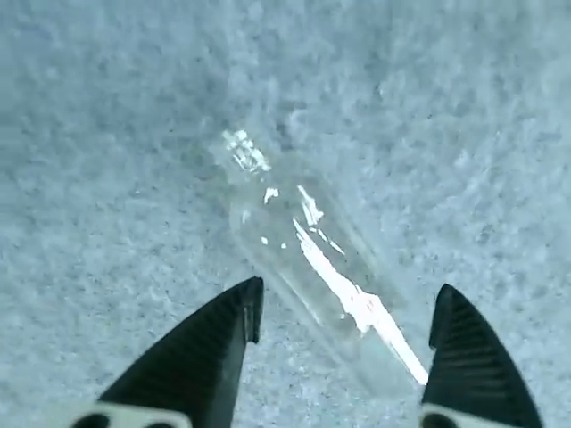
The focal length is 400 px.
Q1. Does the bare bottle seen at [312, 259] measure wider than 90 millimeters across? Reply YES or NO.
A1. NO.

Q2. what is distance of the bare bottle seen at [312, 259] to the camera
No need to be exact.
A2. 17 centimeters.

